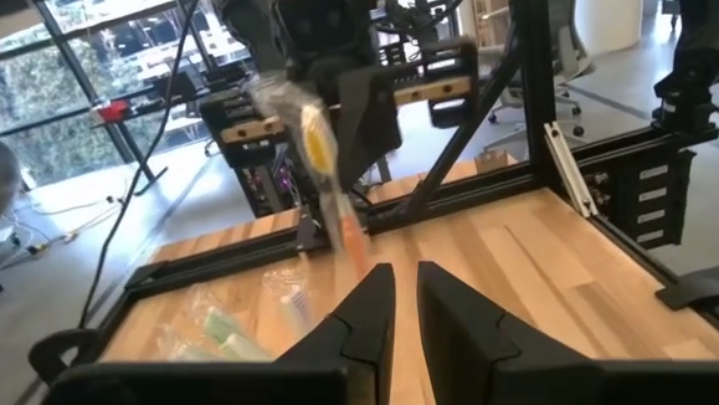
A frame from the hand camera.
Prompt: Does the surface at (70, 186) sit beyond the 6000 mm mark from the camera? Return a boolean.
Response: False

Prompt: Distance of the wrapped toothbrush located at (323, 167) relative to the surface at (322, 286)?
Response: 42 cm

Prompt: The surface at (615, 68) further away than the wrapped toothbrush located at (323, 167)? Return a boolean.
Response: True

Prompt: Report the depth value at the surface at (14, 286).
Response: 307 cm

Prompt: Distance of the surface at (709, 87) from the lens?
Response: 59 cm

